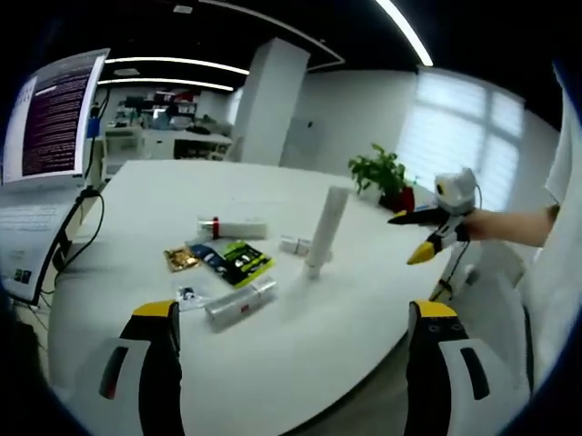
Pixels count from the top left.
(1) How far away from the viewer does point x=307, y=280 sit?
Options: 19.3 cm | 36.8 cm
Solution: 36.8 cm
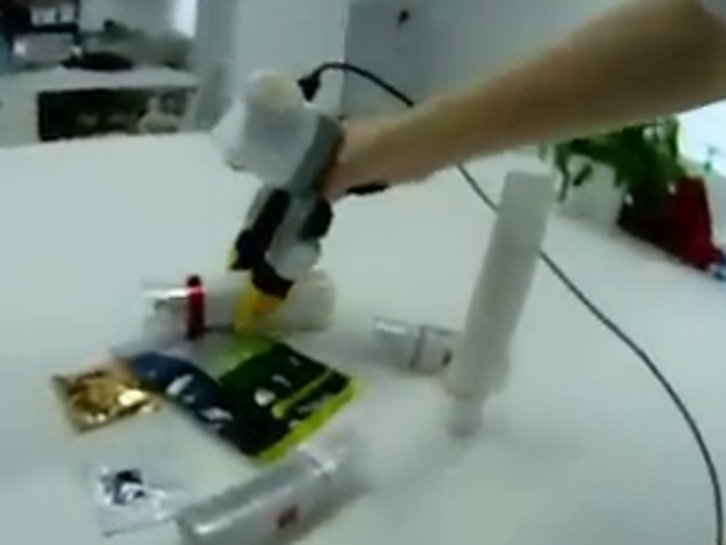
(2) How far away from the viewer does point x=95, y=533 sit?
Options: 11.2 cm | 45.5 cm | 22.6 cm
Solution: 22.6 cm
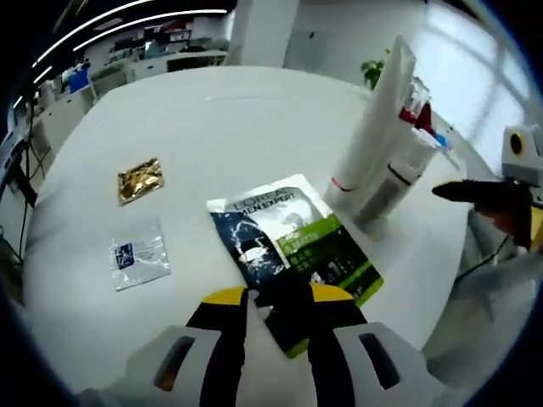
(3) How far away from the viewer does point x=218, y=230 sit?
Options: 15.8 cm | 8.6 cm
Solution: 15.8 cm
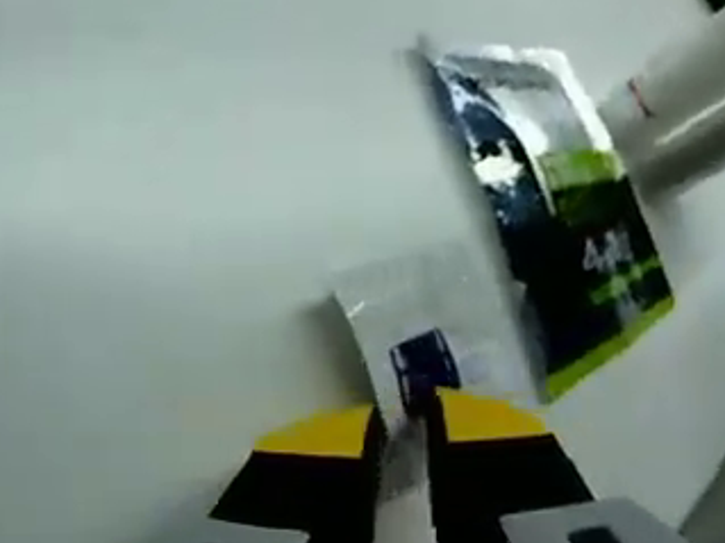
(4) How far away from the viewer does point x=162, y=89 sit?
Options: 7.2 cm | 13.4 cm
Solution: 13.4 cm
